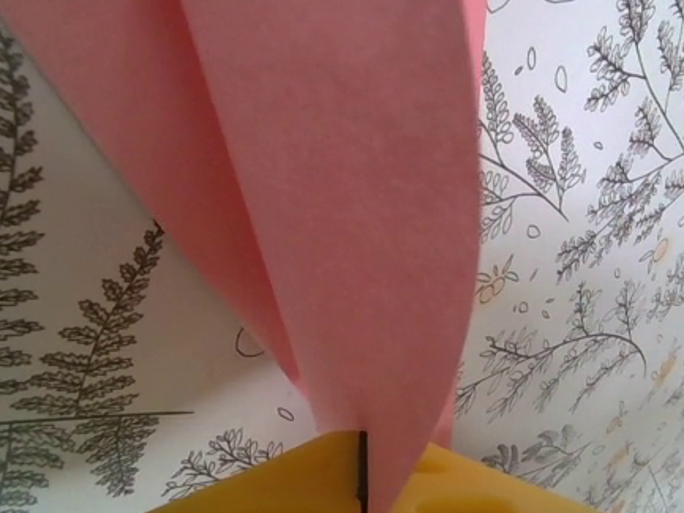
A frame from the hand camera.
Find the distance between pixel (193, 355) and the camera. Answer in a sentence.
It's 3.8 inches away.
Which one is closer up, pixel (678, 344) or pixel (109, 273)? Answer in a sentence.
That's pixel (109, 273).
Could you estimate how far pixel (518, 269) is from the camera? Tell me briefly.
Approximately 5.9 inches.
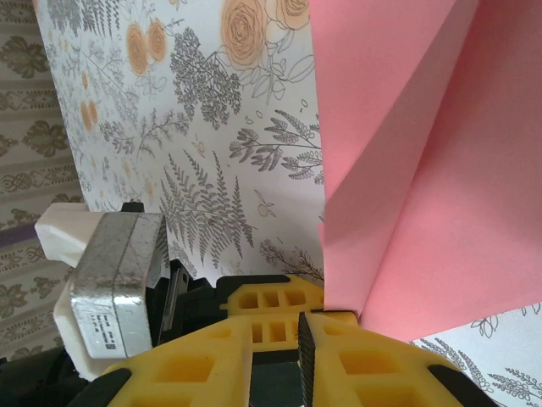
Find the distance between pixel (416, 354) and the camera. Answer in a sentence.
It's 2.6 inches away.
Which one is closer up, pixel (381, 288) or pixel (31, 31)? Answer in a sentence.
That's pixel (381, 288).
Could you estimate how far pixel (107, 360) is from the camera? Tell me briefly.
Approximately 5.0 inches.
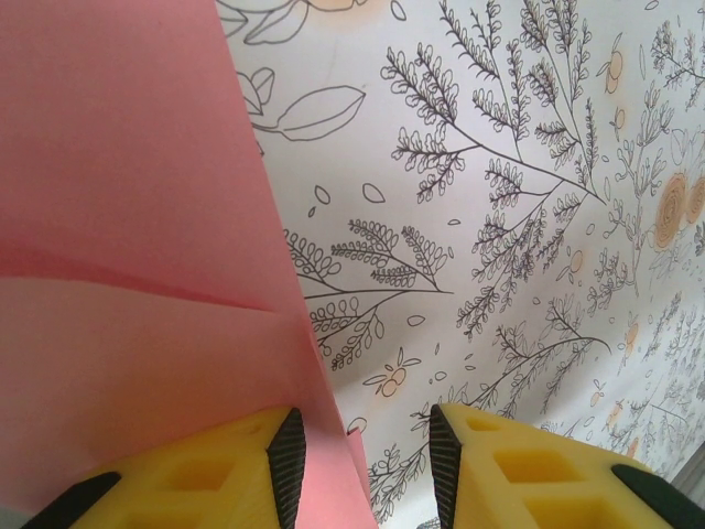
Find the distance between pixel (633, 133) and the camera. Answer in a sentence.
It's 6.6 inches away.
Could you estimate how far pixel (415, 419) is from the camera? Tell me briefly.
Approximately 4.8 inches.
